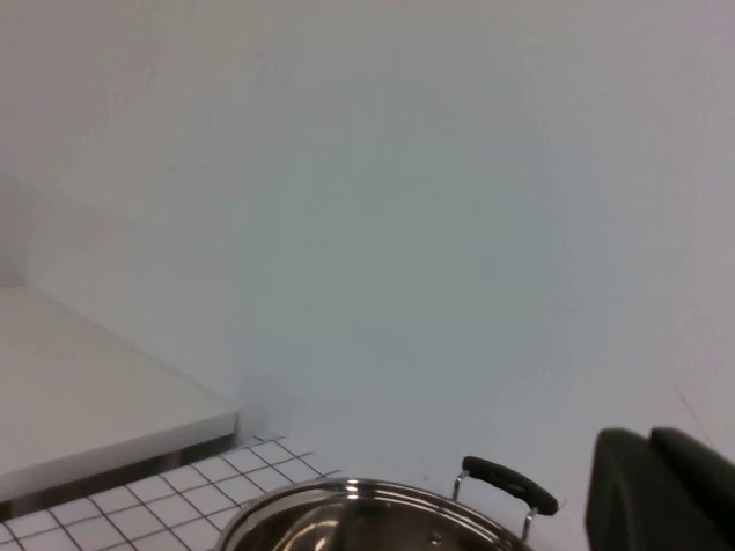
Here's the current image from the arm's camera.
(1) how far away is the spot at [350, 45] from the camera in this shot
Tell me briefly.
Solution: 0.734 meters from the camera.
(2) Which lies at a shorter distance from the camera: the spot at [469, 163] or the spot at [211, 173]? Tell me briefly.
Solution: Going with the spot at [469, 163].
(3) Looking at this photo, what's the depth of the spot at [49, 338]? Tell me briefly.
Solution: Depth: 1.045 meters.
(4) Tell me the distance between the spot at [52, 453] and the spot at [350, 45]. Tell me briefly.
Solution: Looks like 0.532 meters.
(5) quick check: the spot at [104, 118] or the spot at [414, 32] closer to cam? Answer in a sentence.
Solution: The spot at [414, 32] sits closer.
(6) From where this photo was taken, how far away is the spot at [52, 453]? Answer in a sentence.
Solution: The spot at [52, 453] sits about 0.749 meters away.
